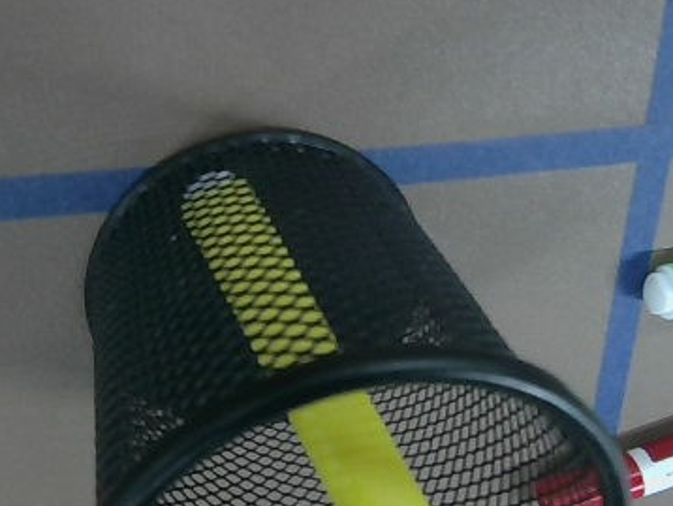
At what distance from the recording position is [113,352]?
0.528ft

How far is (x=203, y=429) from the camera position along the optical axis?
4.79 inches

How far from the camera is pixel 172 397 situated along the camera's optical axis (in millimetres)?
138

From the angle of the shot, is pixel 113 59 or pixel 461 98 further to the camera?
pixel 461 98

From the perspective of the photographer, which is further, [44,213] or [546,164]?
[546,164]

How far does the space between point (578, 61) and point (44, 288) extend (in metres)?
0.136

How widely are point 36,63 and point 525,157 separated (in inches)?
4.51

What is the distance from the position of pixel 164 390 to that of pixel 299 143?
7.6cm

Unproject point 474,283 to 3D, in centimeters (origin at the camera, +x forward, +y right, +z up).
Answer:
(23.1, 3.7, -0.8)

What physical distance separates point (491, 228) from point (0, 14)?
0.123 metres

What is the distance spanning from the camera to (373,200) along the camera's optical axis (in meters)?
0.185

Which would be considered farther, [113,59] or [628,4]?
[628,4]

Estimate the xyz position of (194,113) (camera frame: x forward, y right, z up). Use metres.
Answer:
(0.192, -0.031, 0.030)

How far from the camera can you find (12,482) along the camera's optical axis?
22.3 centimetres

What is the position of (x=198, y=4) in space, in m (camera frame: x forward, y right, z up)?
(0.181, -0.028, 0.051)

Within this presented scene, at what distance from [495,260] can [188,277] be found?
0.096 meters

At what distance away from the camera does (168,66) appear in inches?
7.31

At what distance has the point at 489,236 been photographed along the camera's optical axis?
0.738ft

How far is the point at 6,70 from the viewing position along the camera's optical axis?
17.9cm

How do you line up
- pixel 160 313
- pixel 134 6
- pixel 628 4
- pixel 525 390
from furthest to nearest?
pixel 628 4 → pixel 134 6 → pixel 160 313 → pixel 525 390

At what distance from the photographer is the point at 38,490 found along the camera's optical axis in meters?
0.227

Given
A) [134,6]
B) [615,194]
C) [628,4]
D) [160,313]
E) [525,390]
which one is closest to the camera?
[525,390]

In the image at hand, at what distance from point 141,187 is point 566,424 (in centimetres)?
10.8
